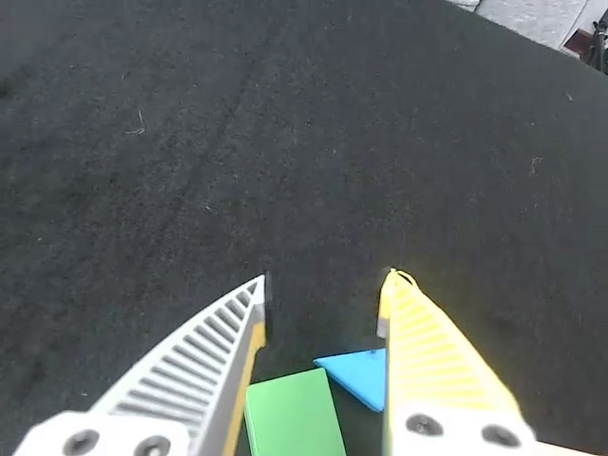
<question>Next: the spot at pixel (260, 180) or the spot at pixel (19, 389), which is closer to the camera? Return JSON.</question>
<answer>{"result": "spot at pixel (19, 389)"}</answer>
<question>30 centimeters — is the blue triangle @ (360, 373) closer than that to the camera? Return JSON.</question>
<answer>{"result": true}</answer>
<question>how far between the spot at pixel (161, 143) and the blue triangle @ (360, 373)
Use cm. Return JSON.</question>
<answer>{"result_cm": 14.1}</answer>
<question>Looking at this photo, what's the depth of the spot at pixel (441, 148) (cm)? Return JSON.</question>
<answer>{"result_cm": 25.0}</answer>
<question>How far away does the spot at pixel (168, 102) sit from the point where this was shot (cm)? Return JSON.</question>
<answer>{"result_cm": 22.1}</answer>
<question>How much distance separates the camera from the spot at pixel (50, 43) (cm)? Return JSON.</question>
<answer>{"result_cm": 21.9}</answer>
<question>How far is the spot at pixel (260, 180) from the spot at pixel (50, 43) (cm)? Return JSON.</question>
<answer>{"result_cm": 12.7}</answer>
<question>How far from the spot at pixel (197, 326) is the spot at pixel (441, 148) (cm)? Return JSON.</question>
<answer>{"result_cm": 19.2}</answer>
